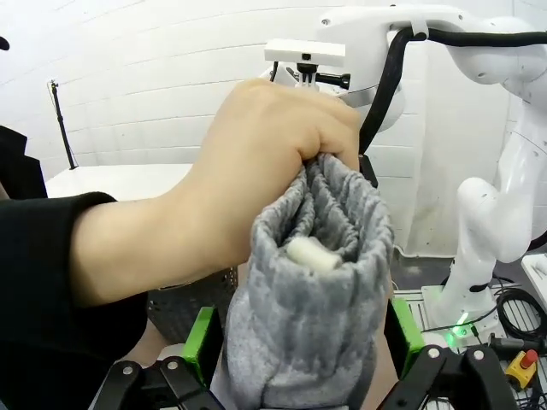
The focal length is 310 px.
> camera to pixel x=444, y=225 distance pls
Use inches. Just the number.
71.5
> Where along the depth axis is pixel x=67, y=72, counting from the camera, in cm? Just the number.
169.3
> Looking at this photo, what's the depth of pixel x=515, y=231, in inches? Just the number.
18.8
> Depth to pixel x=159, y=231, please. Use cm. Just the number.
15.1
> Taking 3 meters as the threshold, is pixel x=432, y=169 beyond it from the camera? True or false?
False
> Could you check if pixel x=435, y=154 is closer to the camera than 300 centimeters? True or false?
True
